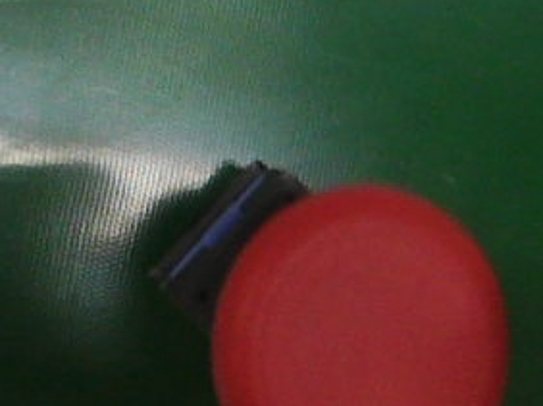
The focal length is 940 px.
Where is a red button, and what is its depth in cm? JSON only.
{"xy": [359, 331], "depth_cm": 12.1}
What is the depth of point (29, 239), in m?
0.18
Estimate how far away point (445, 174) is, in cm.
19.8
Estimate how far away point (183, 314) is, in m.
0.18
